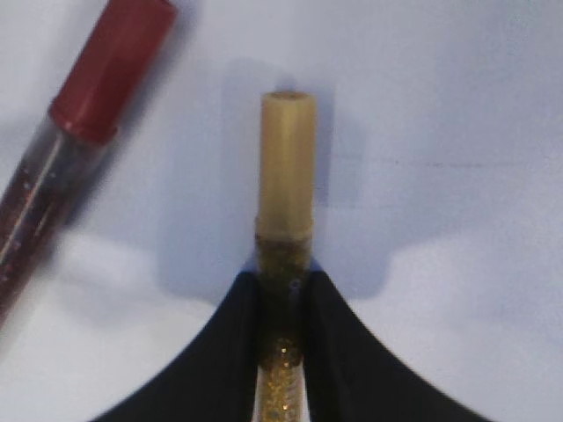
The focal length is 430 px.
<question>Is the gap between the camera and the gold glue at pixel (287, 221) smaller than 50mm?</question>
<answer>No.</answer>
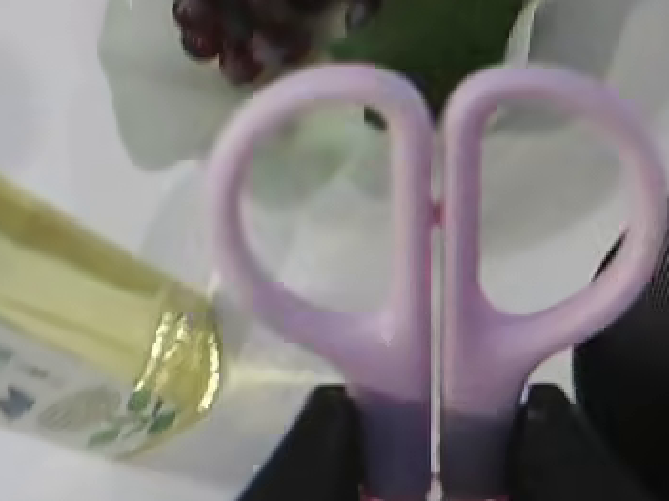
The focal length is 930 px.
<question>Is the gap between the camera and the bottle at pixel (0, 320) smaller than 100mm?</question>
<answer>No.</answer>
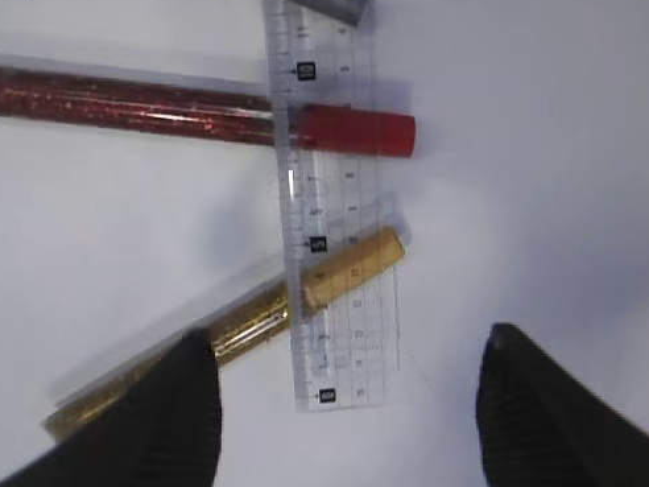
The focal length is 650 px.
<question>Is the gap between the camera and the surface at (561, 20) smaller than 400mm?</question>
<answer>Yes.</answer>
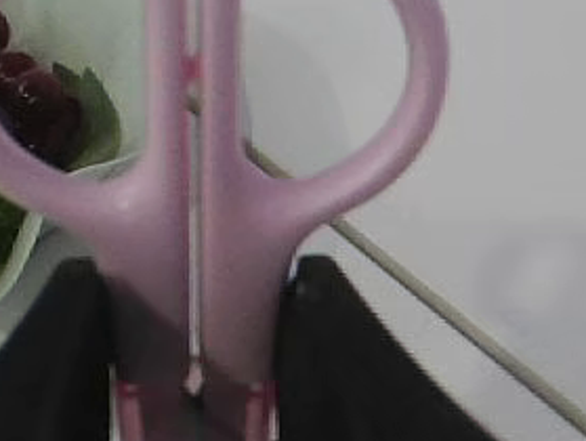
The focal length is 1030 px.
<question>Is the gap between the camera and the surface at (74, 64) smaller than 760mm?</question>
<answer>Yes.</answer>
